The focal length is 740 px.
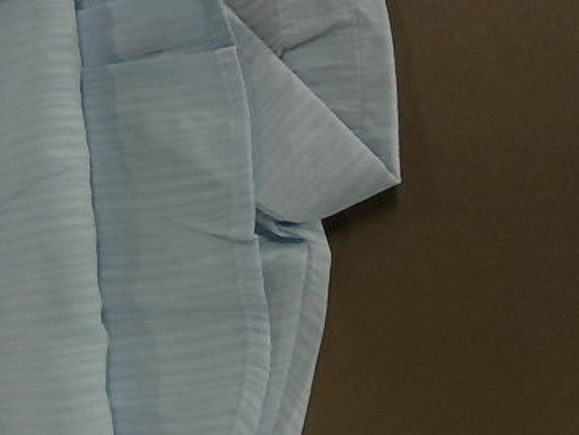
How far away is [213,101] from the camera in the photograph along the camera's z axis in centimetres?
29.1

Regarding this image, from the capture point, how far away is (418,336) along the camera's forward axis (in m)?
0.28

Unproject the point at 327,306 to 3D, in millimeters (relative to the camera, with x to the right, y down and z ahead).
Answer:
(14, 33, 283)

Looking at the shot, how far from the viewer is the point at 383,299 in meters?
0.28

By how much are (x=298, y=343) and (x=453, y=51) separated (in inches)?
4.92

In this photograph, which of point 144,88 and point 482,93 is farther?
point 144,88

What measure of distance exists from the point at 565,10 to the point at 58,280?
223 mm

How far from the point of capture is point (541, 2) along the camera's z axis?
274 millimetres

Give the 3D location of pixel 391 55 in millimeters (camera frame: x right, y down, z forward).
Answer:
(38, -61, 277)

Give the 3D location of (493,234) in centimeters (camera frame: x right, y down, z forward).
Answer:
(7.4, 0.6, 27.3)

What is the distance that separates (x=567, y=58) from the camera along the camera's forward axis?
0.890 ft

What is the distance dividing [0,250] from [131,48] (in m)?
0.10

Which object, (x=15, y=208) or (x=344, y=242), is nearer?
(x=344, y=242)

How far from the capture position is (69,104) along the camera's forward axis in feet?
1.00

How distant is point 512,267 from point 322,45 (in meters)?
0.11

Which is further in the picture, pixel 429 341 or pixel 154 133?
pixel 154 133

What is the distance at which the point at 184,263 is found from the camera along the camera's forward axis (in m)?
0.29

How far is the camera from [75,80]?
30.7 centimetres

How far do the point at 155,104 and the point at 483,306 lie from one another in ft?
0.49

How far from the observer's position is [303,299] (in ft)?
0.93

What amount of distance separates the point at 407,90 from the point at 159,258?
0.12 metres
